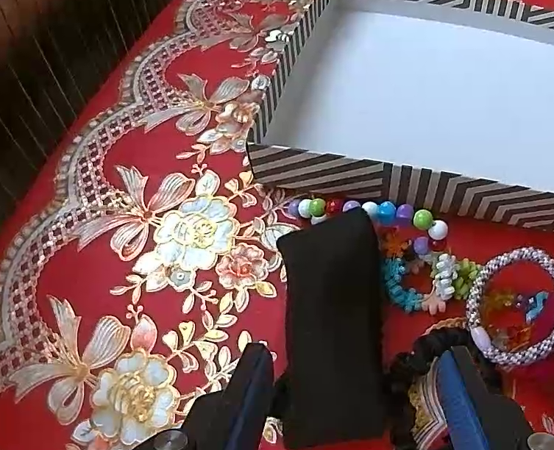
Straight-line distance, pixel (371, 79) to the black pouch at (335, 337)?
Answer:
21.4cm or so.
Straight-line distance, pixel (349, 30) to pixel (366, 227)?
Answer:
23.7cm or so.
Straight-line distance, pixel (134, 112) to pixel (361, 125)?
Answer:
18.0cm or so.
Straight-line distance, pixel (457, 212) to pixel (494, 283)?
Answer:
4.6cm or so.
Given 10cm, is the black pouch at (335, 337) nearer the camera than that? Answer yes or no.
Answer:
no
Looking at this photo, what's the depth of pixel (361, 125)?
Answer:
It's roughly 29.9cm from the lens.
